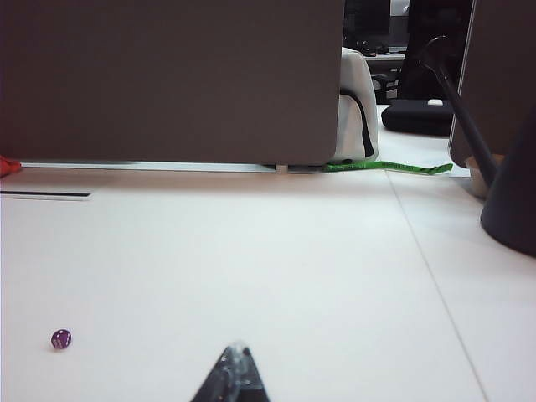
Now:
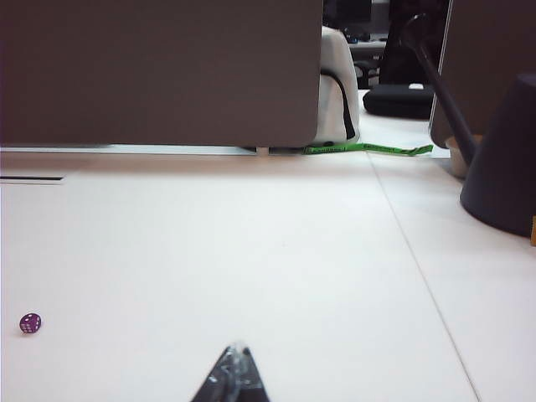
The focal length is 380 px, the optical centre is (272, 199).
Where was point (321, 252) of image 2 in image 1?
[340, 273]
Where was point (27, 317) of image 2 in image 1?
[58, 333]
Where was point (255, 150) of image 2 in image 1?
[274, 167]
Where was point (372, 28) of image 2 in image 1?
[390, 40]
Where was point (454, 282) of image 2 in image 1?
[474, 307]
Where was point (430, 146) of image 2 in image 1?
[450, 165]
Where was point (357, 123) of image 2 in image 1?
[375, 141]
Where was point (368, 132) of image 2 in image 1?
[387, 150]
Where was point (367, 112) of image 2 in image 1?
[386, 129]
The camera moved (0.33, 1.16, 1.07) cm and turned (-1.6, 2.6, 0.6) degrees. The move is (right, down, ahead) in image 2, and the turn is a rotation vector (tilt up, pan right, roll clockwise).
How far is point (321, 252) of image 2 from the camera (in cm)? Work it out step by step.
Same point in image 1: (340, 273)
Lens distortion: small
Without the rotation = (340, 273) rotated by (1.6, -2.6, -0.6) degrees = (323, 261)
Parallax in y = 261 - 252 = 9 px, too small to triangulate
Depth ≈ 42.9 cm
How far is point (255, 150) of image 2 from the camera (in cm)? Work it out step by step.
Same point in image 1: (274, 167)
Lens distortion: small
Without the rotation = (274, 167) rotated by (1.6, -2.6, -0.6) degrees = (256, 156)
Parallax in y = 156 - 150 = 6 px, too small to triangulate
Depth ≈ 75.3 cm
